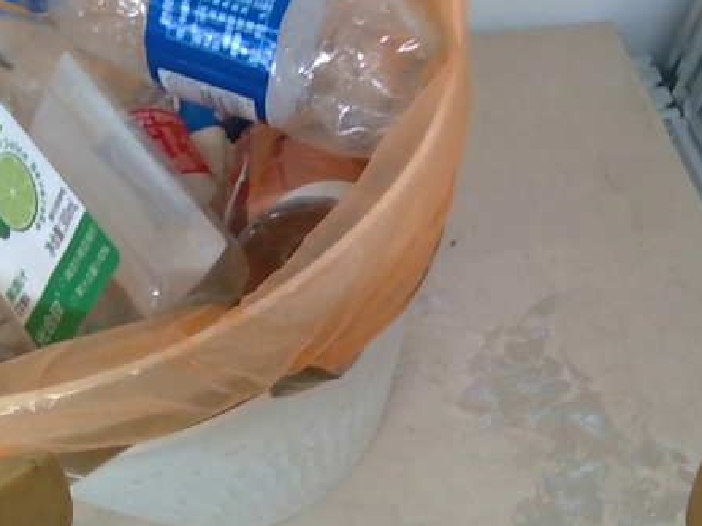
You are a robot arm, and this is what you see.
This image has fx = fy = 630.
### Which direction in the camera image, right or left, would you advise sending the gripper so it ends up nearer the green-labelled bottle at 13,200?
Left.

### In photo terms, if a rope tied to the green-labelled bottle at 13,200 is pulled rightwards, does the green-labelled bottle at 13,200 move toward the centre or away from the centre?
Toward the centre.

### Viewed upside down, would the green-labelled bottle at 13,200 look lower in the photo than the blue-labelled bottle at 251,26?
No.

